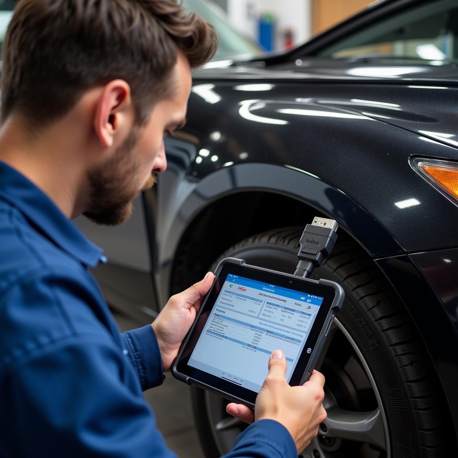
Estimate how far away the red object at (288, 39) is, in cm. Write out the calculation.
Opposite edges: (288, 28), (289, 50)
Actual span: about 27.7 cm
Span in pixels = sqrt((289 - 288)^2 + (50 - 28)^2) = 22 px
Focal length: about 560 px
Depth = focal length * actual span / span in pixels = 560 * 27.7 / 22 = 705.1 cm
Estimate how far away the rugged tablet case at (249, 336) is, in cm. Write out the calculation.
Opposite edges: (286, 273), (232, 401)
Actual span: about 20.1 cm
Span in pixels = sqrt((286 - 232)^2 + (401 - 273)^2) = 139 px
Depth = focal length * actual span / span in pixels = 560 * 20.1 / 139 = 81.0 cm
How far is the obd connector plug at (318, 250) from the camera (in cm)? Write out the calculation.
Opposite edges: (326, 218), (303, 277)
Actual span: about 9.9 cm
Span in pixels = sqrt((326 - 303)^2 + (277 - 218)^2) = 63 px
Depth = focal length * actual span / span in pixels = 560 * 9.9 / 63 = 88.0 cm
